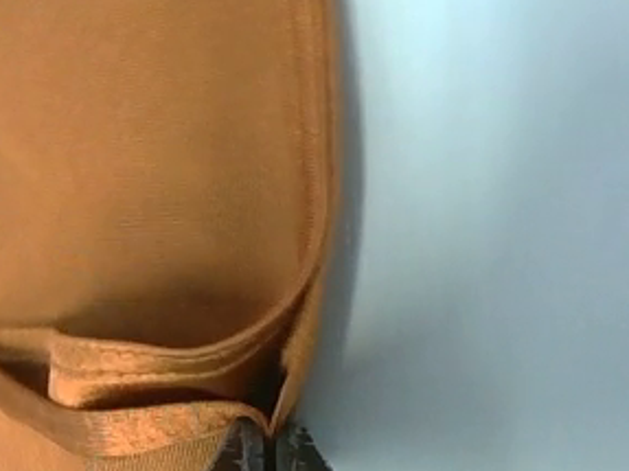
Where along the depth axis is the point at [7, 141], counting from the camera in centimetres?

18.7

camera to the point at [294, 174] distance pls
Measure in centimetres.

15.1

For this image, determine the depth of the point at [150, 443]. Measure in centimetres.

17.6

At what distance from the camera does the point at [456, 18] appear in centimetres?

13.6

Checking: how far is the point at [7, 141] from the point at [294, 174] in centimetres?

7.2

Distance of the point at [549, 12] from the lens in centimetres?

12.9

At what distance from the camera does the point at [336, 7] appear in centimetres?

14.5

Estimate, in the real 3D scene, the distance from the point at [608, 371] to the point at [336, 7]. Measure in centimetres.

7.2

